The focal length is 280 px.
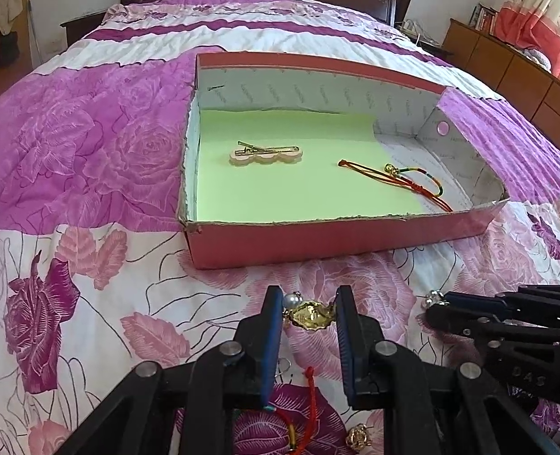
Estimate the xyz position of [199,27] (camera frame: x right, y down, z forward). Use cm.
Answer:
(-22.8, -52.6, 57.8)

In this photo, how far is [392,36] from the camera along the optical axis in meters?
1.088

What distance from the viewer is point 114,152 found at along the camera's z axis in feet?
0.739

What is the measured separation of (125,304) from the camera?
0.142 m

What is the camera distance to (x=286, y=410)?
0.121 metres

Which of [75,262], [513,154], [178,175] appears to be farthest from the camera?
[513,154]

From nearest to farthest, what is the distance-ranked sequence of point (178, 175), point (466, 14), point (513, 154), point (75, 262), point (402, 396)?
point (402, 396)
point (75, 262)
point (178, 175)
point (513, 154)
point (466, 14)

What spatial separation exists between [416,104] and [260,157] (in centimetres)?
19.5

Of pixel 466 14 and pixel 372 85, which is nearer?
pixel 372 85

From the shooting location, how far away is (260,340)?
83mm

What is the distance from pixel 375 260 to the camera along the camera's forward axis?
19.3 centimetres

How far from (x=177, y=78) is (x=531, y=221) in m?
0.534

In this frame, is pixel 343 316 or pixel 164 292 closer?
pixel 343 316

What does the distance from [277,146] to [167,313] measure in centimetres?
18.0

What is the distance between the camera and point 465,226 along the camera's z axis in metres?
0.198

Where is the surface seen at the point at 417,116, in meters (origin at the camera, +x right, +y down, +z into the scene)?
(0.164, -0.136, 0.289)

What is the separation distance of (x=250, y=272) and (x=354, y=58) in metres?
0.594

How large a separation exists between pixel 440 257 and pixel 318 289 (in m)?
0.111

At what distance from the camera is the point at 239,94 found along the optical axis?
0.242m

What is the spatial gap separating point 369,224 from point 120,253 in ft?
0.525

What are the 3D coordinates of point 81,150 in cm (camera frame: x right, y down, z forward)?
(-20.2, -7.6, 22.1)

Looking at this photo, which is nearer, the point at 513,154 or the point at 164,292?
the point at 164,292

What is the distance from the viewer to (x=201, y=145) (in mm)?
248
